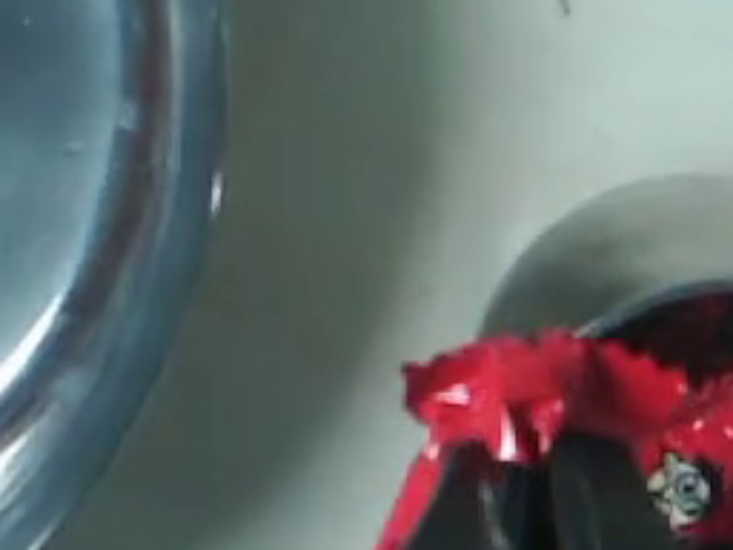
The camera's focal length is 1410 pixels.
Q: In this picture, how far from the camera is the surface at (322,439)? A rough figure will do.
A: 26 centimeters
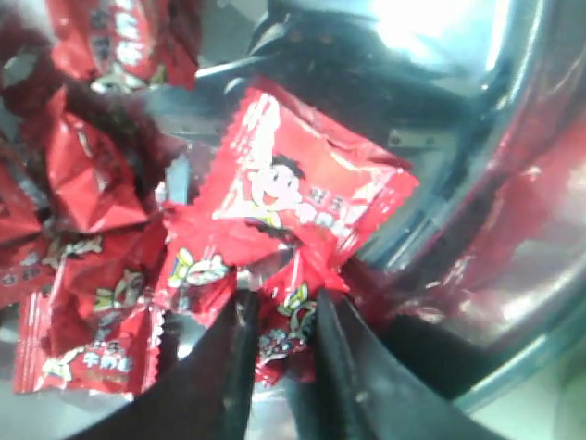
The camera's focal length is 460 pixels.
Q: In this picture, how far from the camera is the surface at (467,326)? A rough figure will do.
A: 11 centimeters
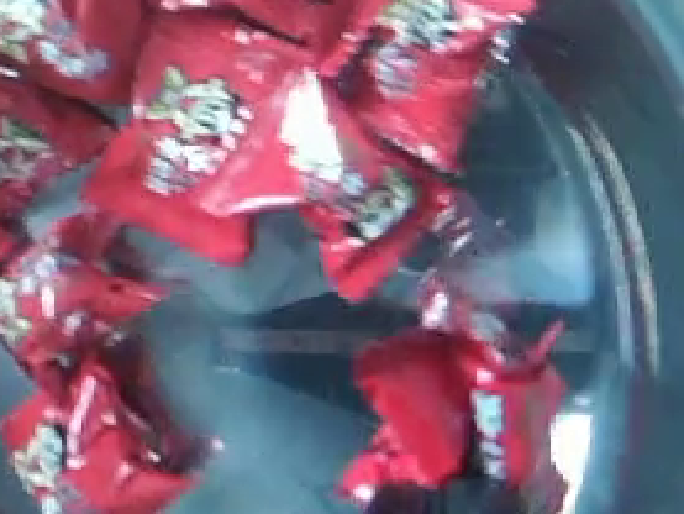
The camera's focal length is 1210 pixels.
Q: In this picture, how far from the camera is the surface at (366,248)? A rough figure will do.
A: 22 centimeters
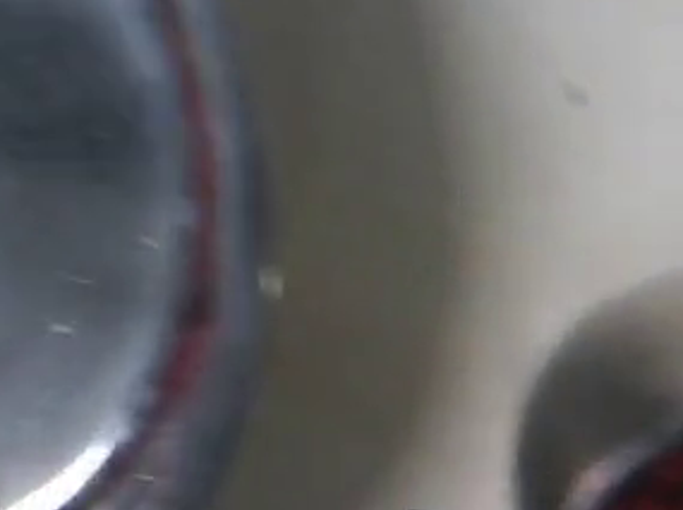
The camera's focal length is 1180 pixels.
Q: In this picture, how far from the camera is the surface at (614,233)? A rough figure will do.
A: 22 centimeters
